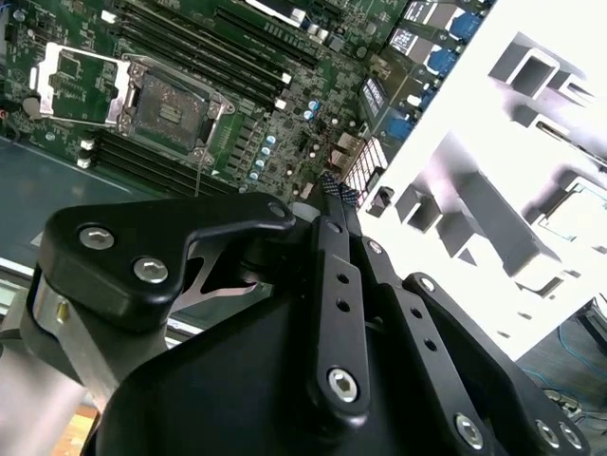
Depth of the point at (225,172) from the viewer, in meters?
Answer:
Its depth is about 0.37 meters.
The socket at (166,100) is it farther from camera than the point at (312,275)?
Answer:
Yep.
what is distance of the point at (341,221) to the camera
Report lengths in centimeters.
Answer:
The depth is 13 centimeters.
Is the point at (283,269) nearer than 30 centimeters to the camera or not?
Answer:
Yep.
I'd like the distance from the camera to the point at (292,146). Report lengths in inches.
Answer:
It's roughly 14 inches from the lens.
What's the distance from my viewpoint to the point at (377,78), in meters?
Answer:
It's 0.28 meters away.
